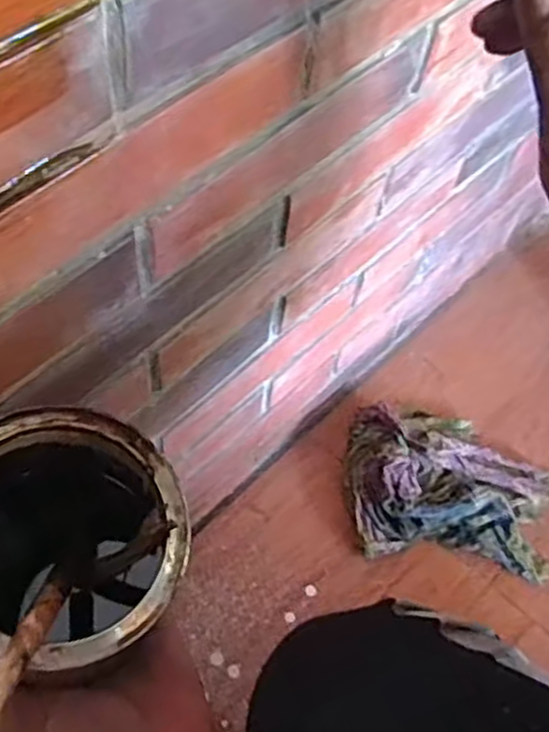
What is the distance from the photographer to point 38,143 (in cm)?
30.2

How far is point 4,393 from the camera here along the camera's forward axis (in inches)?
15.45

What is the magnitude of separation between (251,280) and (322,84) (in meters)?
0.15

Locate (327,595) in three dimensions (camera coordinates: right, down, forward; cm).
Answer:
(5.2, 23.5, 76.8)

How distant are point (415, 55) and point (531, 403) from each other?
0.52 metres

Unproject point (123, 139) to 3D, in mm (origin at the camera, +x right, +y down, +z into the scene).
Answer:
(-70, -103, 340)

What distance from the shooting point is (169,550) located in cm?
28.4

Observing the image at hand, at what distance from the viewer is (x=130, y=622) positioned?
0.882ft

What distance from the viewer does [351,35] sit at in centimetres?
42.7

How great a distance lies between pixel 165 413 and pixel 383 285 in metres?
0.30

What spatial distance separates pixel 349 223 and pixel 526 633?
1.475 feet

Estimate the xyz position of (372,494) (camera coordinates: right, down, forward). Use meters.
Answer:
(0.102, 0.137, 0.810)

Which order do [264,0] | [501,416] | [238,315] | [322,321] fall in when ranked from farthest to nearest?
[501,416]
[322,321]
[238,315]
[264,0]

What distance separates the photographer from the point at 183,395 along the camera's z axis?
570mm

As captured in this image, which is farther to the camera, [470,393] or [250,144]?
[470,393]

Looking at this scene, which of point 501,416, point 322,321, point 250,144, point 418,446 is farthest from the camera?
point 501,416

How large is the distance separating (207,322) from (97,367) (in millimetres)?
99

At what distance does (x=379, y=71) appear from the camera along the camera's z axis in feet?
1.60

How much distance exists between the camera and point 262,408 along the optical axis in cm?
72.2

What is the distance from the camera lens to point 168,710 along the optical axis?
1.126ft

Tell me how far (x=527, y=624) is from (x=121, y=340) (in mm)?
545

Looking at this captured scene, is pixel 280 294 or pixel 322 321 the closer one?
pixel 280 294

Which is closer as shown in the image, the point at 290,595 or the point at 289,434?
the point at 290,595
